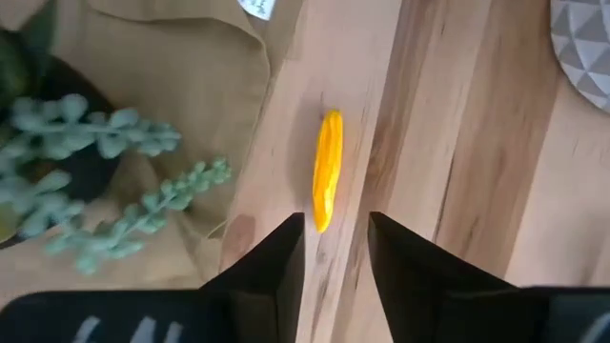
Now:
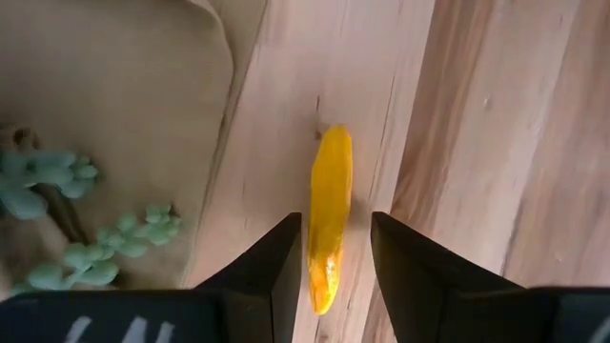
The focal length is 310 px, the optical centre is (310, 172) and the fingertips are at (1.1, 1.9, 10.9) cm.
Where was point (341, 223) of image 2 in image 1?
[335, 171]
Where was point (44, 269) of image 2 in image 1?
[149, 193]
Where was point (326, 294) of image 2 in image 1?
[324, 215]
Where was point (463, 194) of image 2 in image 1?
[414, 156]
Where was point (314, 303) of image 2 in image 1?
[316, 224]
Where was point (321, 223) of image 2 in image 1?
[322, 170]
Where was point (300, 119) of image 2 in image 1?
[310, 107]
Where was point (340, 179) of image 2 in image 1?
[335, 145]
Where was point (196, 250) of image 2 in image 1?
[241, 185]
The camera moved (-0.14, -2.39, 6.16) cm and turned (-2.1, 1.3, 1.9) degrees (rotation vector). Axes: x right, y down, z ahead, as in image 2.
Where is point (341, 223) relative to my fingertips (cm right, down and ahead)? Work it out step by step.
Match in image 1: (335, 171)
Lens distortion: small
Without the rotation = (335, 171) rotated by (2.1, -1.3, -1.9) degrees = (328, 159)
Shift in y = 159 − 223 = -64 px
Pixels from centre = 159 − 172 = -13 px
Depth = (focal length × move down − pixels from centre × move ahead) / shift = (310 × (-2.39) − (-13) × 6.16) / (-64) = (-740.9 − (-80.08)) / (-64) = -660.82 / (-64) = 10.3 cm
Right of the camera = (x − centre x) × depth / focal length = (341 − 310) × 10.3 / 310 = 1.0 cm
Down from the camera = (y − centre y) × depth / focal length = (223 − 172) × 10.3 / 310 = 1.7 cm
From the fingertips = (right, down, depth) − fingertips = (1.0, 1.7, 10.3) − (1.1, 1.9, 10.9) = (-0.1, -0.2, -0.6) cm
Between the fingers? yes
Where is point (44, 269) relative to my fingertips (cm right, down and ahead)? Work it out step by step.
Match in image 1: (149, 193)
Lens distortion: small
Without the rotation = (149, 193) rotated by (2.1, -1.3, -1.9) degrees = (141, 187)
Shift in x = 141 − 44 = 97 px
Pixels from centre = 141 − 310 = -169 px
Depth = (focal length × move right − pixels from centre × move ahead) / shift = (310 × (-0.14) − (-169) × 6.16) / 97 = (-43.4 − (-1041.04)) / 97 = 997.64 / 97 = 10.3 cm
Right of the camera ≈ -9.0 cm
Down from the camera ≈ 3.3 cm
From the fingertips = (right, down, depth) − fingertips = (-9.0, 3.3, 10.3) − (1.1, 1.9, 10.9) = (-10.1, 1.4, -0.6) cm
Between the fingers? no
